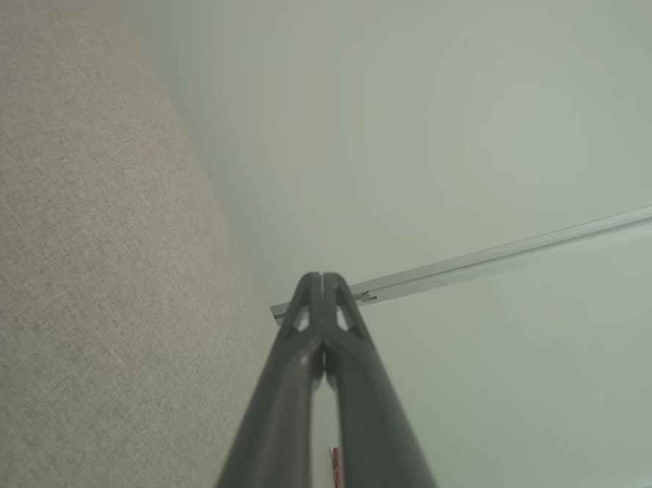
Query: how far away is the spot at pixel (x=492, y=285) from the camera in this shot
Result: 0.839 meters
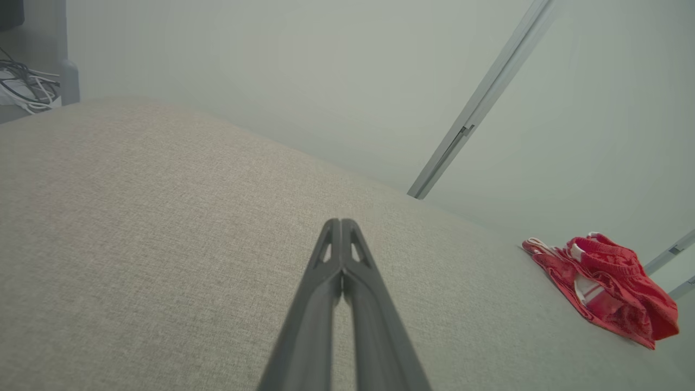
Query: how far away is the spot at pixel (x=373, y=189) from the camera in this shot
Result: 0.444 meters
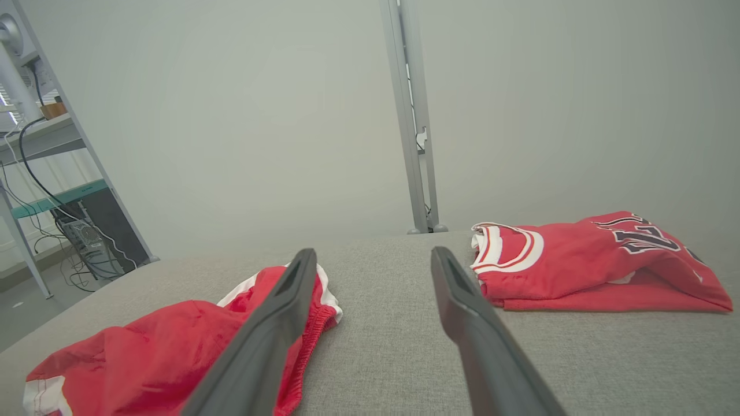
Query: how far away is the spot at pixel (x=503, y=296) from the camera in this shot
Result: 0.269 meters
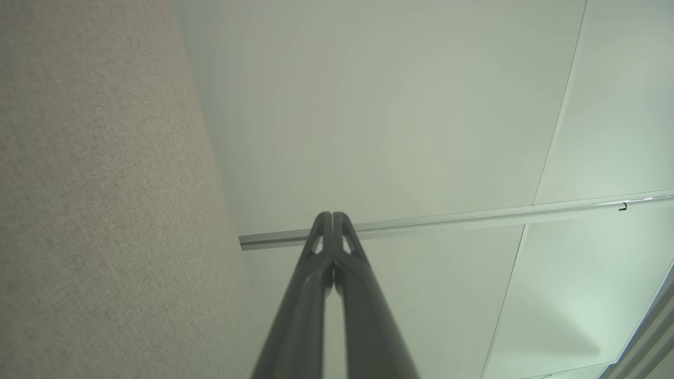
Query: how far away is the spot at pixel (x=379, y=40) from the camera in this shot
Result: 0.633 meters
